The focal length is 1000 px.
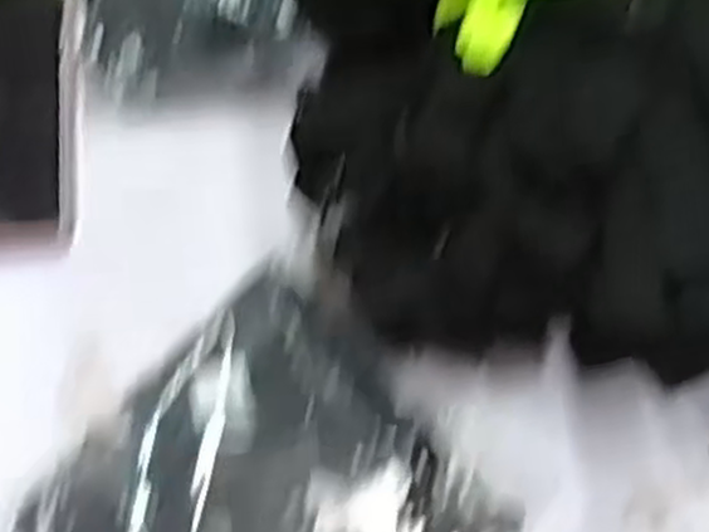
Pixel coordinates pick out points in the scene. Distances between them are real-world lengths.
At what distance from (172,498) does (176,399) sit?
0.145 feet

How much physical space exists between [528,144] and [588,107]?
0.093 feet

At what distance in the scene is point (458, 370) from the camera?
472 mm

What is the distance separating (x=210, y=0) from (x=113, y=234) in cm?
12.7

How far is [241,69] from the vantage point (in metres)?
0.52

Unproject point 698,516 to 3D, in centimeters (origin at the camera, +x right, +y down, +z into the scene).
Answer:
(15.7, 11.3, 44.4)

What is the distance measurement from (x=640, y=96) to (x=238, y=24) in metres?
0.22

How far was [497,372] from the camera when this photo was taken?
0.47 meters

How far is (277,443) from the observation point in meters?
0.46

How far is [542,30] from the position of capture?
0.39m

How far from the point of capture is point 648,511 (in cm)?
44.8

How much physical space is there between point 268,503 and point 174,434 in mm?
52

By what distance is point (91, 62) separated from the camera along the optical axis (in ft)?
1.76

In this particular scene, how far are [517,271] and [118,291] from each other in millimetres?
208

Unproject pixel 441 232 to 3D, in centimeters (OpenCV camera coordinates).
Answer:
(3.7, -1.4, 40.5)

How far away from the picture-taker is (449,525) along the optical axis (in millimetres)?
445

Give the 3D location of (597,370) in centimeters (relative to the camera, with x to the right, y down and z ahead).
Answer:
(11.8, 5.0, 47.3)

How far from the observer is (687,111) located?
396 millimetres
